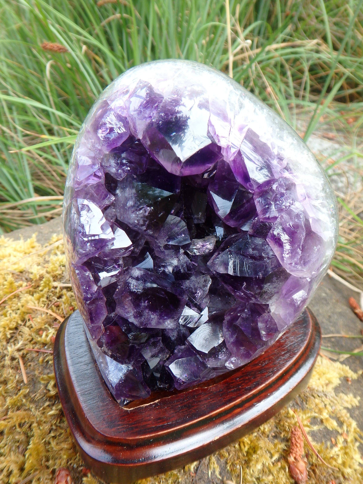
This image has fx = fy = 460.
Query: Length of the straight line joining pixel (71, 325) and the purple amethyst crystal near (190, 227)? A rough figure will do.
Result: ~8 cm.
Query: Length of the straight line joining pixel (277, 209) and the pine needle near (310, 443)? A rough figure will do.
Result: ~11 cm.
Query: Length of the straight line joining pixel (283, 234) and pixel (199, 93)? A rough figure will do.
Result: ~5 cm.
